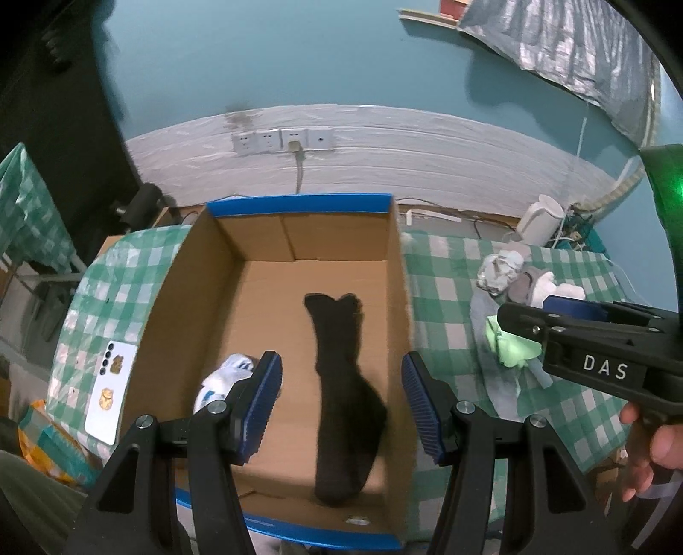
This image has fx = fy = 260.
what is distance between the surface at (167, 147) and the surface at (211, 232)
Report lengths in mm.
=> Roughly 794 millimetres.
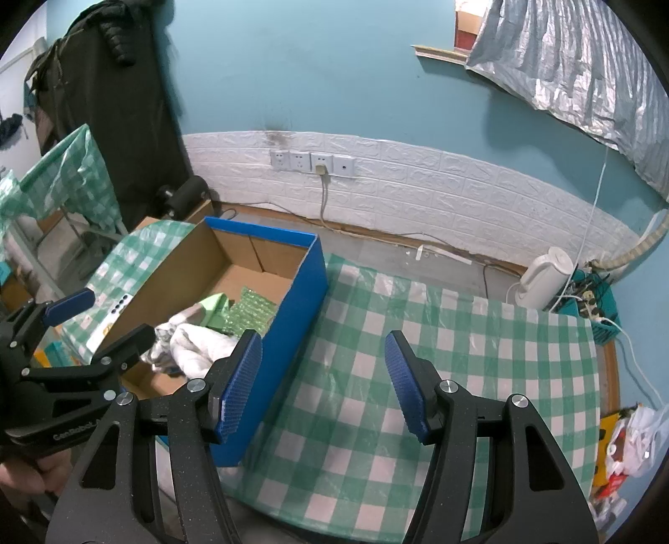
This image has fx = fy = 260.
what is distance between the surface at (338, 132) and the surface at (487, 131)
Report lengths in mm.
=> Roughly 484 millimetres.
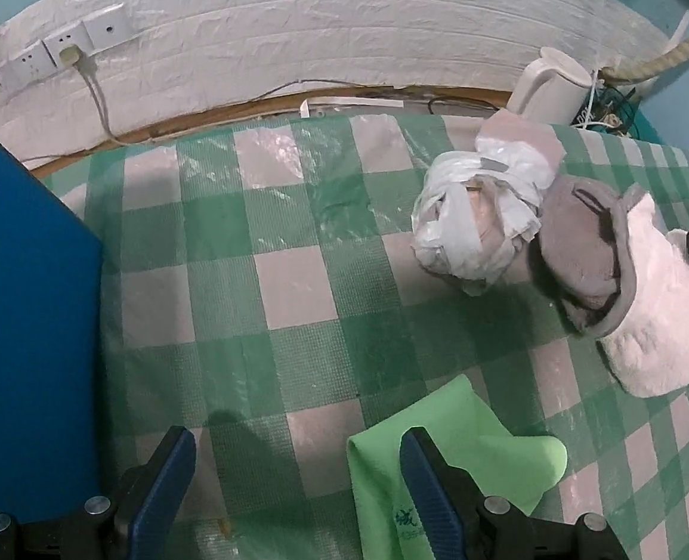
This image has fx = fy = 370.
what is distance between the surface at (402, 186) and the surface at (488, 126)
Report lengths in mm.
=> Roughly 62 millimetres.
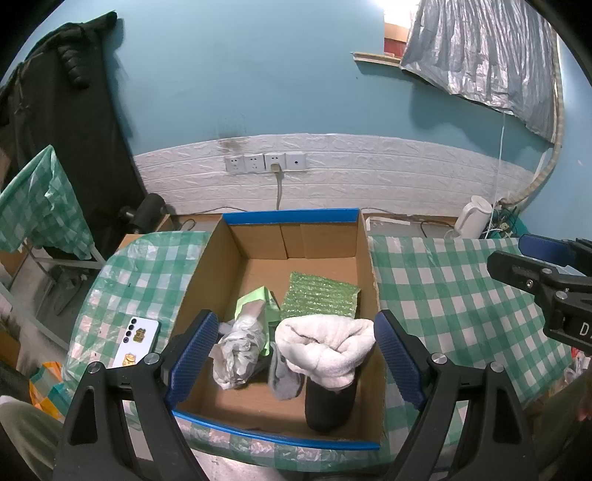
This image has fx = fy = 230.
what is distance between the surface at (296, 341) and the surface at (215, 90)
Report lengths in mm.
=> Roughly 865 millimetres.
